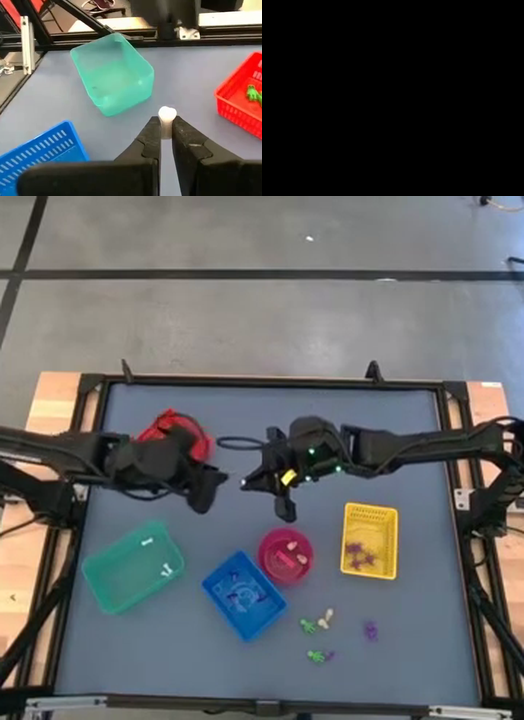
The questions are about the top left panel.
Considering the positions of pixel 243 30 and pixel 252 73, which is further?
pixel 243 30

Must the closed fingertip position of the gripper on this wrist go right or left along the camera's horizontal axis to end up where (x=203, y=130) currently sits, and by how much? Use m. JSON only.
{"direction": "right", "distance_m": 0.106}

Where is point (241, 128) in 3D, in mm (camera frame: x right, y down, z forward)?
(190, 53, 286)

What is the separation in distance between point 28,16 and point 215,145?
0.56 metres

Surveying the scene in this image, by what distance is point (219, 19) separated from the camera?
0.53 m

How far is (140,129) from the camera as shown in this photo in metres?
0.32

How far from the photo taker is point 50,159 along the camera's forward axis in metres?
0.31

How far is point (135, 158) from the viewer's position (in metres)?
0.06

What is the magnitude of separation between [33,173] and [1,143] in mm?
403

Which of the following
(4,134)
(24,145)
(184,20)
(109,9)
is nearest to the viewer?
(24,145)

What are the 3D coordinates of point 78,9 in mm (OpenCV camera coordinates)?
(-133, -226, 463)

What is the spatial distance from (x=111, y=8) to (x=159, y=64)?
2305mm

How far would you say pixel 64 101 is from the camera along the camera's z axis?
0.41m

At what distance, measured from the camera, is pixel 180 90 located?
36.8 cm

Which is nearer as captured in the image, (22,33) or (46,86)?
(46,86)

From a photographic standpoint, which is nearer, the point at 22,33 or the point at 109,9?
the point at 22,33

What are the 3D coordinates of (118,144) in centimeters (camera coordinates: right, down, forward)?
(-2.1, 8.1, 31.3)

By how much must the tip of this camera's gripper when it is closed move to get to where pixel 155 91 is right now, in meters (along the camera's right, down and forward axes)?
(0.033, -0.031, 0.270)

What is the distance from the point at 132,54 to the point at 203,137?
34.0cm

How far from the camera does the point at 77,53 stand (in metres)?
0.42

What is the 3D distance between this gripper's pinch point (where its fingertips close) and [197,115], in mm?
237

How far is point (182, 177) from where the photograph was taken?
0.261 ft

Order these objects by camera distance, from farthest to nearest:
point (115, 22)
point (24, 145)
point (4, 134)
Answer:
point (115, 22) > point (4, 134) > point (24, 145)

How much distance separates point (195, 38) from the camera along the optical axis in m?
0.45

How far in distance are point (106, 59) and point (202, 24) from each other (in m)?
0.31

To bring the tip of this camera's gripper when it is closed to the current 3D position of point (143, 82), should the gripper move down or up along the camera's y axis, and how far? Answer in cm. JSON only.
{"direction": "up", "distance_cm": 4.7}

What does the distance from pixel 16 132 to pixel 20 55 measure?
0.29 metres
